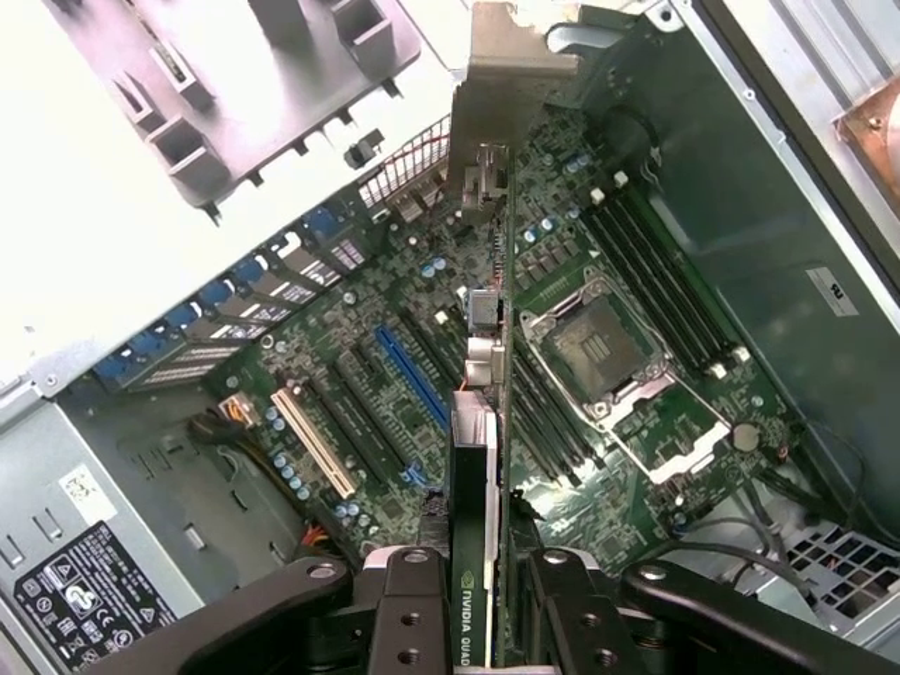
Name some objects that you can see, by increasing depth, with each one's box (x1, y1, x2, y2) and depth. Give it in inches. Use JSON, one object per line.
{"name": "green computer motherboard", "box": [207, 110, 793, 571], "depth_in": 15.0}
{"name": "open metal computer case", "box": [0, 0, 900, 674], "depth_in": 15.8}

